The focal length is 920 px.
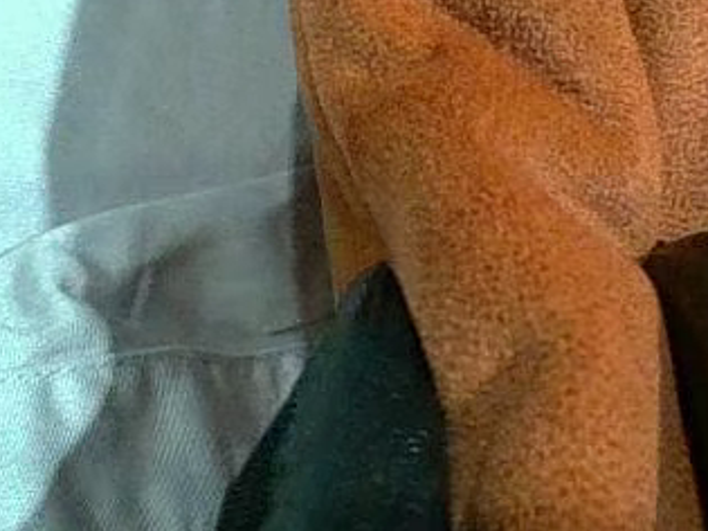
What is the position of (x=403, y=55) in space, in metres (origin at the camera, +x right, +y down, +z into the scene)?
(0.005, -0.019, 0.084)

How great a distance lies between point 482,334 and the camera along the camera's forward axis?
66 millimetres

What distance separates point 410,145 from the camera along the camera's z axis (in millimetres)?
78

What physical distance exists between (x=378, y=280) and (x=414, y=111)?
0.050ft

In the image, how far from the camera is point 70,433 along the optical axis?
130 mm

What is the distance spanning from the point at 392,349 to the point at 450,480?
0.035 feet

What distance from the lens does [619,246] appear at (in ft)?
0.249

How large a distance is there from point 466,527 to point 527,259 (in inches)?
0.77

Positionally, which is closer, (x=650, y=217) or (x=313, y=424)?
(x=313, y=424)

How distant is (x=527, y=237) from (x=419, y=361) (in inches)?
0.49

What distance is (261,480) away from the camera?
6.4 cm

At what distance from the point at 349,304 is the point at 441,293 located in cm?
1.1

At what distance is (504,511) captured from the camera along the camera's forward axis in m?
0.061

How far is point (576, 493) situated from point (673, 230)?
0.045 meters

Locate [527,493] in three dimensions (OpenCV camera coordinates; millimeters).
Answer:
(12, 15, 61)

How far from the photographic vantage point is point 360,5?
0.287 ft

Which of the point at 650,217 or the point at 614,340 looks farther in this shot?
the point at 650,217

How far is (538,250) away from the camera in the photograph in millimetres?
68

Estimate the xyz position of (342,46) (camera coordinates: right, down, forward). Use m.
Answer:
(-0.001, -0.021, 0.089)

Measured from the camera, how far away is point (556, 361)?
6.4 centimetres
